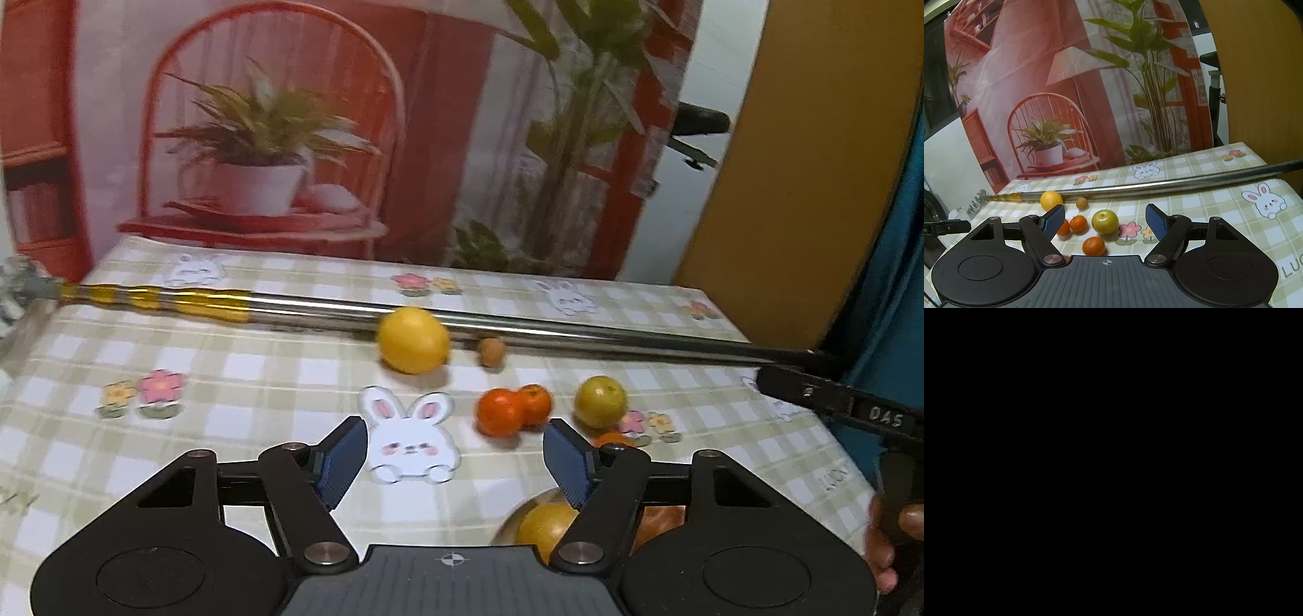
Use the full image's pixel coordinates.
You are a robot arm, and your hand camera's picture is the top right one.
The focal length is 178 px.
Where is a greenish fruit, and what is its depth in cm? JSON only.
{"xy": [1104, 222], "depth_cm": 28.5}
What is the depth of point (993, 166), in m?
0.862
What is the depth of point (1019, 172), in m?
0.861
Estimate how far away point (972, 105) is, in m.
0.711
